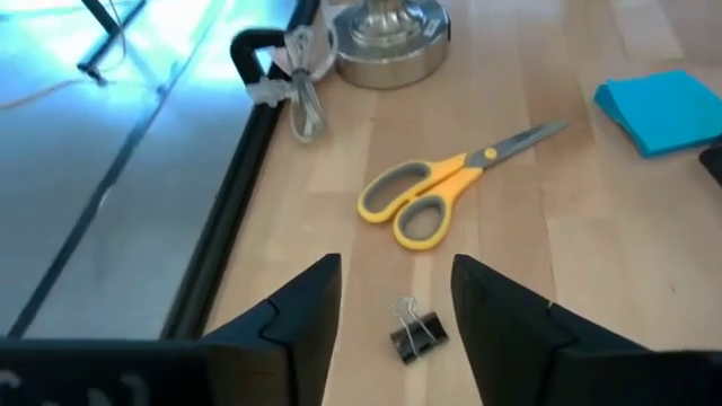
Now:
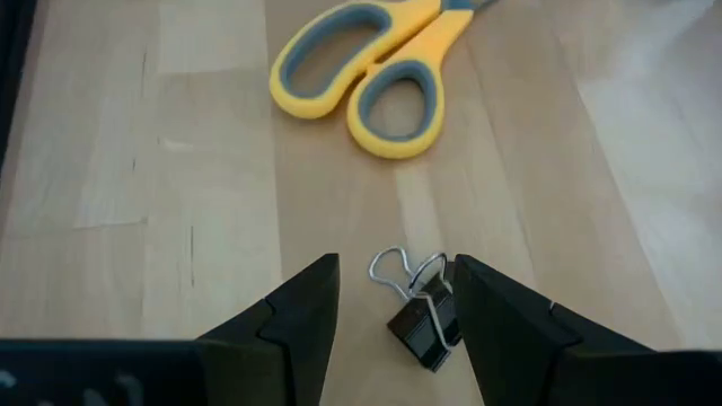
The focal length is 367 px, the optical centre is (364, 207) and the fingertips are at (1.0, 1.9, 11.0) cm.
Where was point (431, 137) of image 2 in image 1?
[436, 240]
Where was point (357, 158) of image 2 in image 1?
[395, 247]
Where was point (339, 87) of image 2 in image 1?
[392, 207]
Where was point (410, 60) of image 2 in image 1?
[435, 195]
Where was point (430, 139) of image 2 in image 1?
[436, 240]
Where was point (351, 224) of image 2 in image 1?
[382, 287]
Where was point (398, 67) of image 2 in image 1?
[427, 199]
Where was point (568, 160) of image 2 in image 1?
[524, 264]
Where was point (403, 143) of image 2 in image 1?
[419, 242]
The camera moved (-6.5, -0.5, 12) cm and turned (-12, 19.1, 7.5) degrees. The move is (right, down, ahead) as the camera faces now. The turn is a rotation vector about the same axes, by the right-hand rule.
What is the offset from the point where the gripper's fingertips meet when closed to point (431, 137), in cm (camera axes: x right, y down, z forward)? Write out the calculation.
In image 1: (436, 240)
Lens distortion: small
With the camera's turn undone = (436, 240) rotated by (12, -19.1, -7.5) degrees = (311, 161)
Shift in x = 311 − 431 = -120 px
Pixels from centre = 311 − 364 = -53 px
Depth = (focal length × move right − pixels from centre × move ahead) ÷ shift = (367 × (-6.5) − (-53) × 12) ÷ (-120) = (-2385.5 − (-636)) ÷ (-120) = -1749.5 ÷ (-120) = 14.6 cm
Right of the camera = (x − centre x) × depth ÷ focal length = (431 − 364) × 14.6 ÷ 367 = 2.7 cm
Down from the camera = (y − centre y) × depth ÷ focal length = (137 − 207) × 14.6 ÷ 367 = -2.8 cm
From the fingertips = (right, down, depth) − fingertips = (2.7, -2.8, 14.6) − (1.0, 1.9, 11.0) = (1.7, -4.7, 3.6) cm
Between the fingers? no
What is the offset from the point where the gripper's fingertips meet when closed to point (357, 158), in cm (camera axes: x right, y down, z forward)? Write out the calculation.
In image 1: (395, 247)
Lens distortion: small
With the camera's turn undone = (395, 247) rotated by (12, -19.1, -7.5) degrees = (271, 173)
Shift in x = 271 − 357 = -86 px
Pixels from centre = 271 − 364 = -93 px
Depth = (focal length × move right − pixels from centre × move ahead) ÷ shift = (367 × (-6.5) − (-93) × 12) ÷ (-86) = (-2385.5 − (-1116)) ÷ (-86) = -1269.5 ÷ (-86) = 14.8 cm
Right of the camera = (x − centre x) × depth ÷ focal length = (357 − 364) × 14.8 ÷ 367 = -0.3 cm
Down from the camera = (y − centre y) × depth ÷ focal length = (158 − 207) × 14.8 ÷ 367 = -2.0 cm
From the fingertips = (right, down, depth) − fingertips = (-0.3, -2.0, 14.8) − (1.0, 1.9, 11.0) = (-1.3, -3.9, 3.8) cm
Between the fingers? no
